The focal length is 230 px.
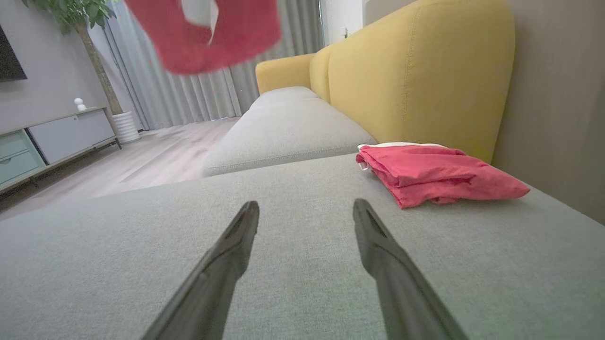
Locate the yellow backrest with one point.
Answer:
[415, 71]

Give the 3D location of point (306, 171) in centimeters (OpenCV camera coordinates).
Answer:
(0.8, -3.1, 42.8)

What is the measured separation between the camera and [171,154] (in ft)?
6.95

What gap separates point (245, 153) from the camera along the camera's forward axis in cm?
68.6

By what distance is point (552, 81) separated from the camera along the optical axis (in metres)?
0.48

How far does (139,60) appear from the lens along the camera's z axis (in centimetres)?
319.2

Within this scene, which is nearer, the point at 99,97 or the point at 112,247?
the point at 112,247

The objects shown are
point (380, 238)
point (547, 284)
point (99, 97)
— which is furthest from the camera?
point (99, 97)

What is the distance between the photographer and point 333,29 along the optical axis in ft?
8.26

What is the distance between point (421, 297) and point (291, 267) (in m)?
0.18

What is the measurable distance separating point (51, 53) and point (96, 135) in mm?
995

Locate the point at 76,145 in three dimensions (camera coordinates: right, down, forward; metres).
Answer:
(-2.106, -0.403, 2.085)

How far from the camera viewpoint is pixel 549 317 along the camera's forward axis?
16.5 centimetres

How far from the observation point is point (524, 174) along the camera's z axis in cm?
58.9

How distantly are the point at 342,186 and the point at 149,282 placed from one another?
26.6 cm

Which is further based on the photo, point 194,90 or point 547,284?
point 194,90

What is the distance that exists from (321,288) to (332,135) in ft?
1.86

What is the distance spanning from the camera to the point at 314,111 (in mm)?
1055
